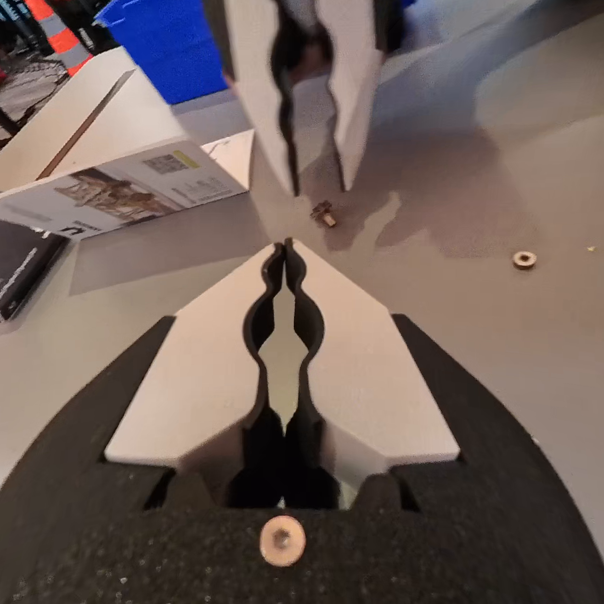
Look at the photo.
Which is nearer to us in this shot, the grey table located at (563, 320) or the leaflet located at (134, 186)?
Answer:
the grey table
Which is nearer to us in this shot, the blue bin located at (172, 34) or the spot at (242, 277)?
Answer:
the spot at (242, 277)
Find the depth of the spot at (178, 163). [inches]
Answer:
8.7 inches
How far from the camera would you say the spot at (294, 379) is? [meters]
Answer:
0.186 meters
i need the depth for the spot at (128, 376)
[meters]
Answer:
0.079 meters
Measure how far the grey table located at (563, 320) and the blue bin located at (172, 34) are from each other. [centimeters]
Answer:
40.2 centimeters
